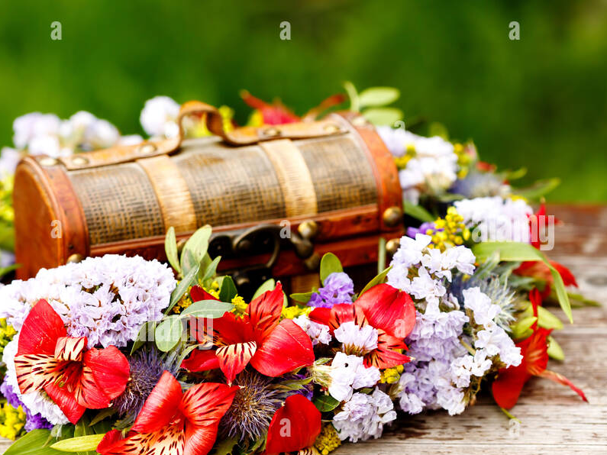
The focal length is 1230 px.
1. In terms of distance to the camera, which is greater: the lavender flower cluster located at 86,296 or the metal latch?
the metal latch
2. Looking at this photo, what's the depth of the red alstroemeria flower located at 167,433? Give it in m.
0.470 m
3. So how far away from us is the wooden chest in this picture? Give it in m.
0.545 m
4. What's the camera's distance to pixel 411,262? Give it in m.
0.497 m
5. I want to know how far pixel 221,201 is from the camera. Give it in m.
0.544 m
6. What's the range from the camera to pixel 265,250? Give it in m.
0.552 m
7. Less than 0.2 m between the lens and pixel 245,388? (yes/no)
no
